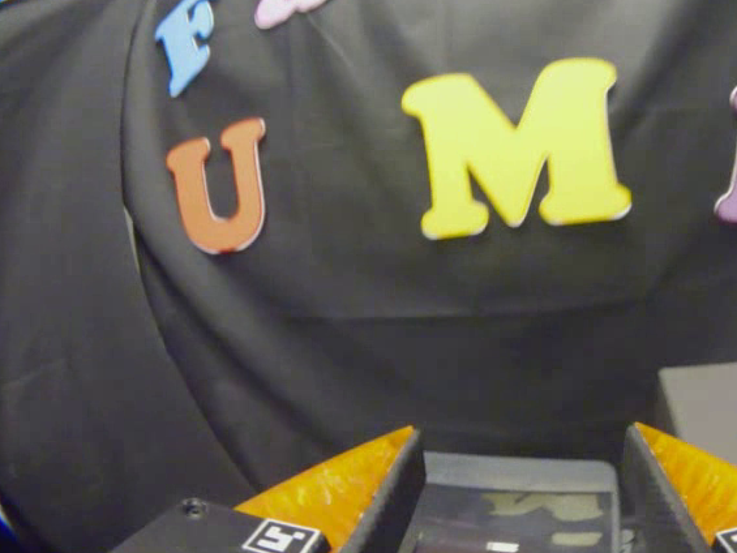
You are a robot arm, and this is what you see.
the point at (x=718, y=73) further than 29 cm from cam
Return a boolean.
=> true
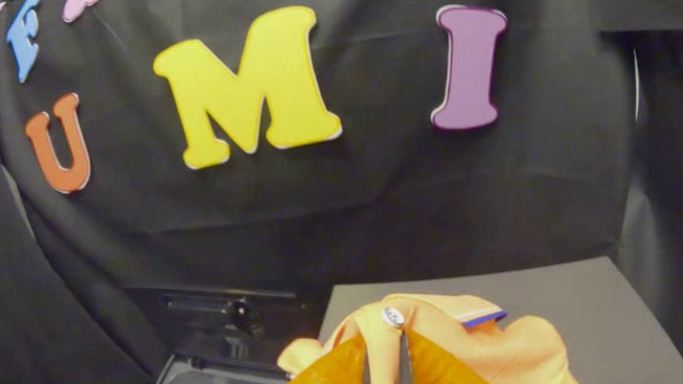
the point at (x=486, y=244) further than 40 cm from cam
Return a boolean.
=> true
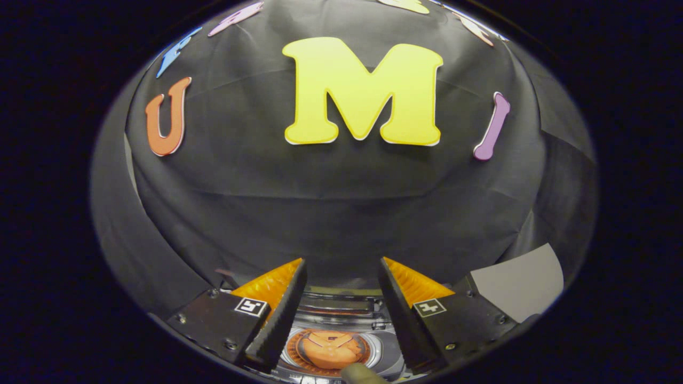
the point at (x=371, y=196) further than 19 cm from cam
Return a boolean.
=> true
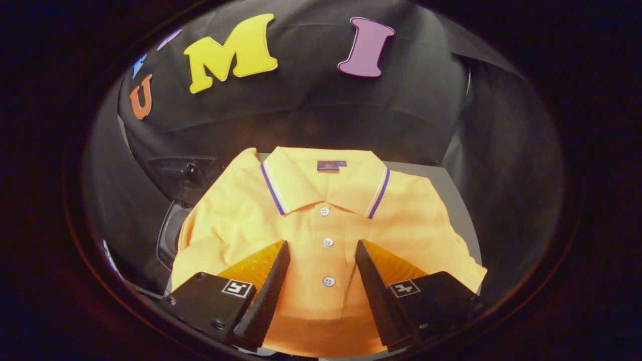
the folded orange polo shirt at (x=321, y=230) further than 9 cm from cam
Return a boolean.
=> true
